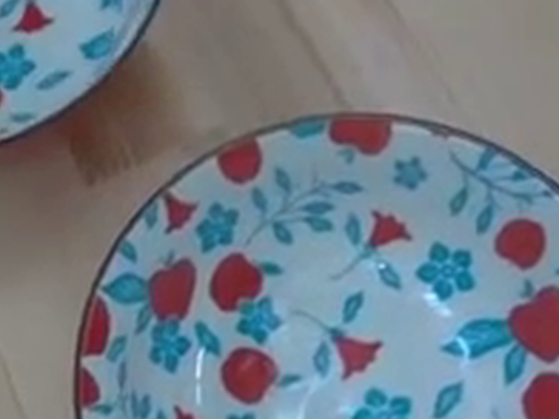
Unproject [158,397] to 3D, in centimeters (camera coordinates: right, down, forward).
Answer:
(-3.0, 4.6, 22.5)

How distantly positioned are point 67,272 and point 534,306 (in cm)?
12.4

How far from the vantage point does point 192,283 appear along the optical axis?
23.2cm

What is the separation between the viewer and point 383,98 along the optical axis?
0.287m

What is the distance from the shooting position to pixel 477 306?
241mm

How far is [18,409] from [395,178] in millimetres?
118

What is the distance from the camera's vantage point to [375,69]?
29.0 centimetres

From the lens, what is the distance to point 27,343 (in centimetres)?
25.6

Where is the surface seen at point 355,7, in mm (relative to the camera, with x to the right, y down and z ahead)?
(20, -59, 297)

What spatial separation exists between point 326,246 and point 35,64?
10.5 cm

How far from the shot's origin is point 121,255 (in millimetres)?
208

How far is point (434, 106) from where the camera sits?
286 millimetres

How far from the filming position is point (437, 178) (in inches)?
8.95

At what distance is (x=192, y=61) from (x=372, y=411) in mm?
119

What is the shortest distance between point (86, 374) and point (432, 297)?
93 millimetres

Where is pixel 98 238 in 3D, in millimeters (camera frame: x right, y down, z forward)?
(-53, 8, 268)

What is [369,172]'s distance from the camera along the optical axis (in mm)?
230

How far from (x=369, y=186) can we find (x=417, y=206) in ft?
0.041
